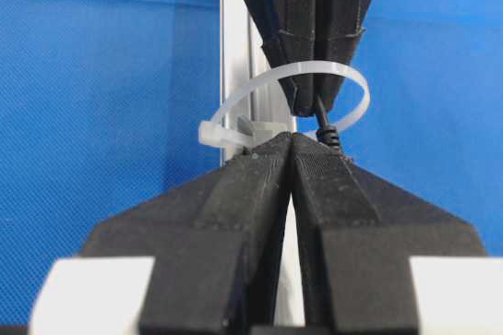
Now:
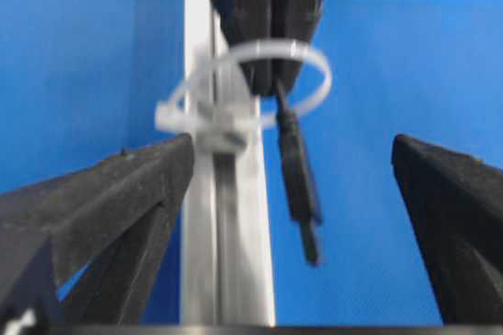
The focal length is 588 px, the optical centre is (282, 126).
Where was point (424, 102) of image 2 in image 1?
[451, 120]
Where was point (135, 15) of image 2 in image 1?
[173, 33]
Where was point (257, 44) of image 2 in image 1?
[301, 66]
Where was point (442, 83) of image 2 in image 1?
[469, 102]
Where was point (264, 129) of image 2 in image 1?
hidden
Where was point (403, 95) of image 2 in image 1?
[431, 113]
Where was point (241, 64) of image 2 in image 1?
[283, 82]
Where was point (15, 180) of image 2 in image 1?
[61, 191]
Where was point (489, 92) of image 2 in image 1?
out of view
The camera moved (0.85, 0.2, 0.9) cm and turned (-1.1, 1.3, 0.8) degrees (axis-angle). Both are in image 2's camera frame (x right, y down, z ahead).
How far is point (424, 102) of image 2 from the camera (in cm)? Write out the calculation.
Match in image 1: (451, 120)
Lens distortion: small
Without the rotation = (451, 120) rotated by (1.1, -1.3, -0.8) degrees = (437, 107)
Disparity in x = 437 − 424 = 13 px
Pixels from centre = 437 − 282 = 155 px
Depth = (focal length × move right − pixels from centre × move ahead) ÷ disparity = (588 × 0.85 − 155 × 0.9) ÷ 13 = (499.8 − 139.5) ÷ 13 = 360.3 ÷ 13 = 27.7 cm
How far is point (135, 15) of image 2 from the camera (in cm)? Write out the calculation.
Match in image 1: (173, 33)
Lens distortion: small
Without the rotation = (173, 33) rotated by (1.1, -1.3, -0.8) degrees = (157, 23)
Disparity in x = 157 − 135 = 22 px
Pixels from centre = 157 − 282 = -125 px
Depth = (focal length × move right − pixels from centre × move ahead) ÷ disparity = (588 × 0.85 − (-125) × 0.9) ÷ 22 = (499.8 − (-112.5)) ÷ 22 = 612.3 ÷ 22 = 27.8 cm
